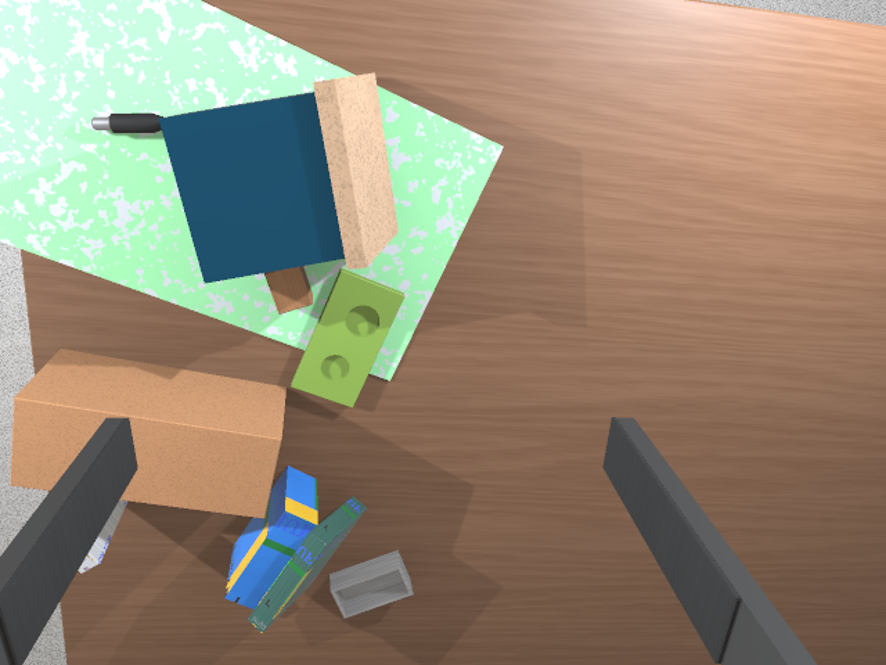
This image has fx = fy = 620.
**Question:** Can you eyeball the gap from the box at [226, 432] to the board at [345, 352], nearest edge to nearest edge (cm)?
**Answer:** 0.7

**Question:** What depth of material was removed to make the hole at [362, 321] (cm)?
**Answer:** 0.6

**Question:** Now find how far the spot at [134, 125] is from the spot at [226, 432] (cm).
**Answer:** 23.6

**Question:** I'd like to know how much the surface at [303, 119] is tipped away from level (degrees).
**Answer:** 0

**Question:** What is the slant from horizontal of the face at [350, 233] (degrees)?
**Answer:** 21

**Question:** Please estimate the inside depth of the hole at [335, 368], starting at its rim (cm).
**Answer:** 0.5

